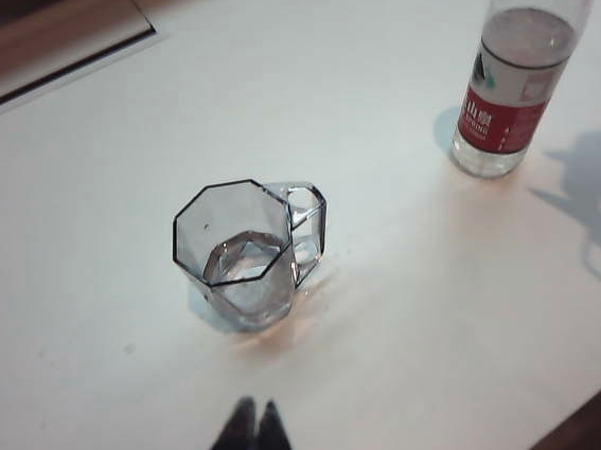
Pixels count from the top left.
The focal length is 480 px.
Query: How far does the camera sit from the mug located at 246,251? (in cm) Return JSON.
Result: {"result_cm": 39.7}
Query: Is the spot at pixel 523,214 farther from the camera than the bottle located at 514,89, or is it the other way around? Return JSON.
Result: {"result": "spot at pixel 523,214"}
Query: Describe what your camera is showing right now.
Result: A clear, angular cup with a handle and a clear bottle with a label stand on a white surface, with dark gripper tips at the bottom edge.
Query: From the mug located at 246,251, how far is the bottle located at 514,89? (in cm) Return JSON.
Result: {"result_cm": 23.8}
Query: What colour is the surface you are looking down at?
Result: The surface is white.
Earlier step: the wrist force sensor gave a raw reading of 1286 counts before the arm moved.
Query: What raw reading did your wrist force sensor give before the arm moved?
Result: 1286 counts
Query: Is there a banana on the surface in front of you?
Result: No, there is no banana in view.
